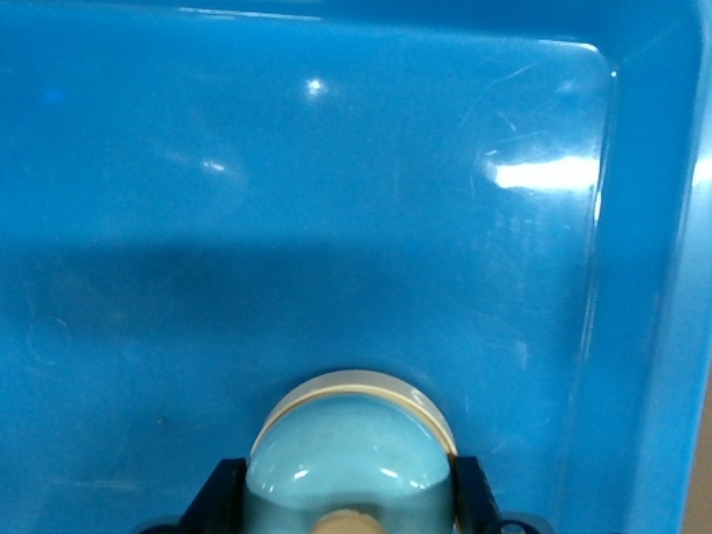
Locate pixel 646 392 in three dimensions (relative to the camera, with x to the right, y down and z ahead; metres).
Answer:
(0.073, 0.032, 0.128)

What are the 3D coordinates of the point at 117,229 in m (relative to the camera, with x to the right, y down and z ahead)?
(-0.077, -0.012, 0.176)

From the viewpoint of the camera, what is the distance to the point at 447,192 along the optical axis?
0.523ft

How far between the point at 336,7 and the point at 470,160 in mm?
59

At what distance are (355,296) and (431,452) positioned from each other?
0.05 metres

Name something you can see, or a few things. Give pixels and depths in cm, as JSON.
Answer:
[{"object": "bell", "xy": [352, 490], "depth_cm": 12.3}]

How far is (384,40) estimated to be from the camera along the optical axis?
0.521ft

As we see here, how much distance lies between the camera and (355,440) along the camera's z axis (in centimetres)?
12.8

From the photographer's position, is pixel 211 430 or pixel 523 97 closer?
pixel 523 97

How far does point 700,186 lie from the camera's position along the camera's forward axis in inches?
4.79

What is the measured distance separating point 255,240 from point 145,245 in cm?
3.7

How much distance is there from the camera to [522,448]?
0.16 metres

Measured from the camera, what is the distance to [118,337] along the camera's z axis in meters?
0.18

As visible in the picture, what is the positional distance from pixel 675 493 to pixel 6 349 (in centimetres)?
21.1

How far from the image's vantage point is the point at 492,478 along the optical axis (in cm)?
16.3

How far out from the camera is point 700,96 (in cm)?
12.1

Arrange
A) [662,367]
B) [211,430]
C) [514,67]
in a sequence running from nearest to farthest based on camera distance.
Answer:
[662,367]
[514,67]
[211,430]

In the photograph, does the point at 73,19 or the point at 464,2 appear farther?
the point at 73,19
